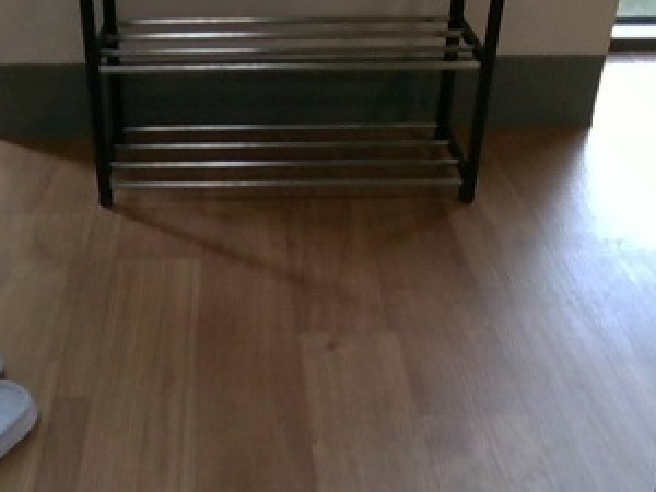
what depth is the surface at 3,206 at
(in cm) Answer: Roughly 115.8 centimetres from the viewpoint.
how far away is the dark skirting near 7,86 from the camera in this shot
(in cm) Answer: It's roughly 129.3 centimetres from the lens.
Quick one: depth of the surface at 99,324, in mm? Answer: I'd estimate 943 millimetres.
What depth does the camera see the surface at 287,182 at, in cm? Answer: 122.7 centimetres or so.
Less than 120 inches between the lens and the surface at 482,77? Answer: yep
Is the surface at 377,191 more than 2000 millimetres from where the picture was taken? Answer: nope
